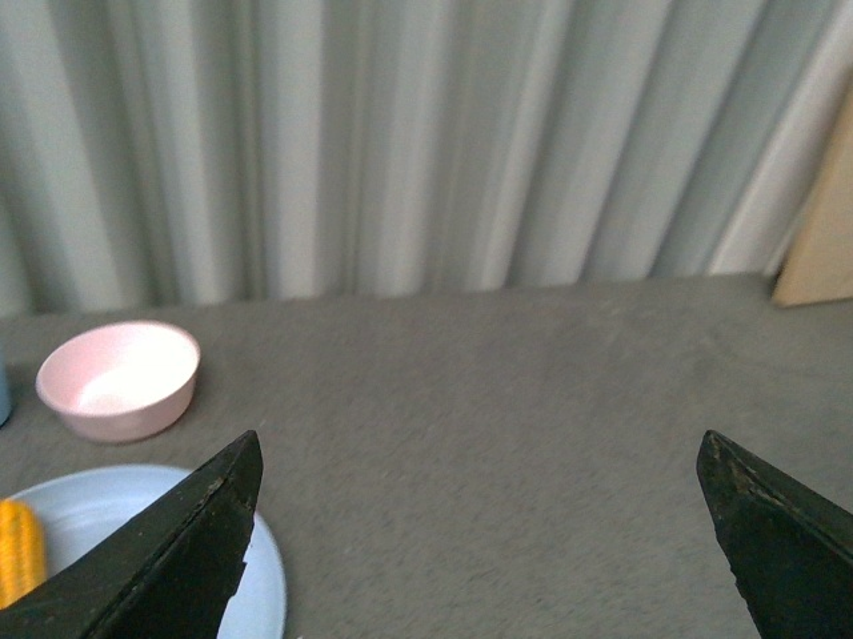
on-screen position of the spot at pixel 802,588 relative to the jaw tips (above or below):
below
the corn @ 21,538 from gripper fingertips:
13 inches
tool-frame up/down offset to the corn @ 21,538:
down by 8 inches
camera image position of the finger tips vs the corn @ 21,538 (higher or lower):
higher
